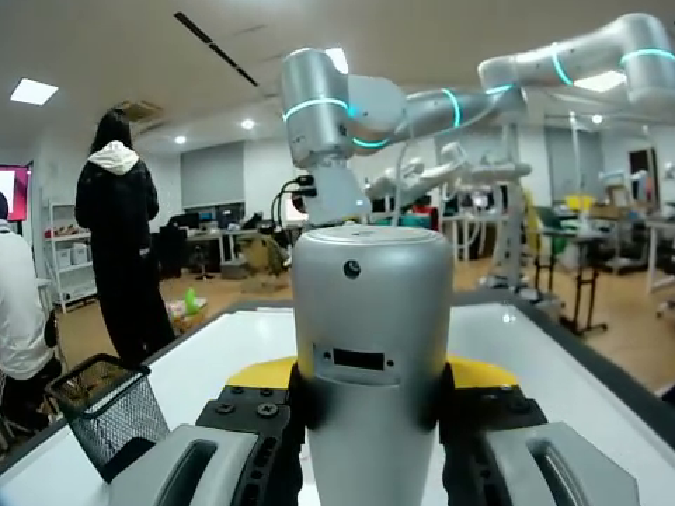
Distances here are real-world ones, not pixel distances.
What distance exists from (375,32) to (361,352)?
3.01 metres

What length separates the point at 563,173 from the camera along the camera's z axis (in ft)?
11.76

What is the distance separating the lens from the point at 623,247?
2696 millimetres

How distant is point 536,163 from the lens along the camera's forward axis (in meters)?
3.75

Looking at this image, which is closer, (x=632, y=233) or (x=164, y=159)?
(x=632, y=233)

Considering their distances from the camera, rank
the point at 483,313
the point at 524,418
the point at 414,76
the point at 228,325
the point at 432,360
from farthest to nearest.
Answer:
the point at 414,76, the point at 228,325, the point at 483,313, the point at 432,360, the point at 524,418

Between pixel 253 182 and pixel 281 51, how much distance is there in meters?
2.81

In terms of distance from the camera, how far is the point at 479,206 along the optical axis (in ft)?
15.59

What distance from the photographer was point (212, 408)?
0.238 feet

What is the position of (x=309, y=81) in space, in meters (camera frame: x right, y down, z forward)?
(-0.049, -0.252, 0.389)

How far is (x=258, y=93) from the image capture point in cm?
346.4

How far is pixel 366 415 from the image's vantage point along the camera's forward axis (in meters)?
0.08

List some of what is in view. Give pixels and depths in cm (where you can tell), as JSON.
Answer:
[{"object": "basket", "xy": [118, 412]}, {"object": "probe", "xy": [371, 346], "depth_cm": 7.5}]

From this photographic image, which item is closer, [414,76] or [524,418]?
[524,418]

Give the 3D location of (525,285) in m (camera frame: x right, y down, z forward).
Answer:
(1.406, 0.270, 1.920)

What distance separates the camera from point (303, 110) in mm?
394

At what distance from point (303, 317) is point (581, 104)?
5.17 m

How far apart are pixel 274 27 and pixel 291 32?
0.630 feet
